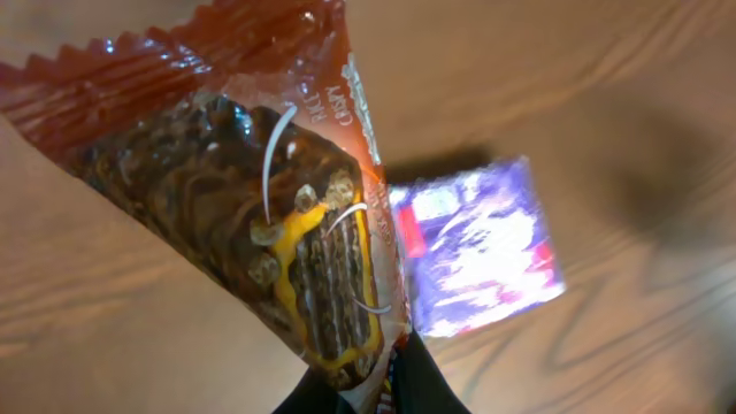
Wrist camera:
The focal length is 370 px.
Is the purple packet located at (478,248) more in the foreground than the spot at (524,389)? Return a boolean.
True
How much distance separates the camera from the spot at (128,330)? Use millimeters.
Approx. 292 millimeters
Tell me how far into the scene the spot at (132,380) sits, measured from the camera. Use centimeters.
Approx. 28.8 centimeters
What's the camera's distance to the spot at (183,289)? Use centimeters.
Approx. 30.3 centimeters
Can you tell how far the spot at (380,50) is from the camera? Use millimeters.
Approx. 361 millimeters
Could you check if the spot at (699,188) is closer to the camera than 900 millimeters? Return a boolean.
True
